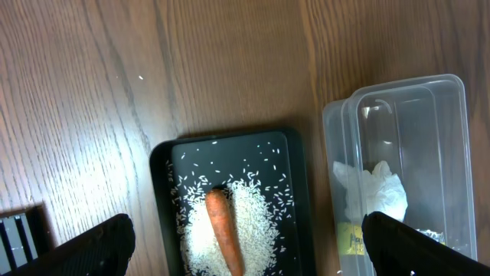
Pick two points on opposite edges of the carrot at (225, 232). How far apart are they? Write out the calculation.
Real size ≈ 2.6 cm
Opposite edges: (215, 236), (234, 230)
Apparent size = √((234 - 215)² + (236 - 230)²) = 20 px
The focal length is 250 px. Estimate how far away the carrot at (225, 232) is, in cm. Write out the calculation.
Distance from the camera = focal length × real size / apparent size = 250 × 2.6 / 20 = 32.5 cm
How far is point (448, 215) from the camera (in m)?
0.306
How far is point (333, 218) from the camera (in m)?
0.368
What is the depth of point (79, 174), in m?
0.321
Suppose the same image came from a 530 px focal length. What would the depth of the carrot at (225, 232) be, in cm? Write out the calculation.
Distance from the camera = focal length × real size / apparent size = 530 × 2.6 / 20 = 68.9 cm
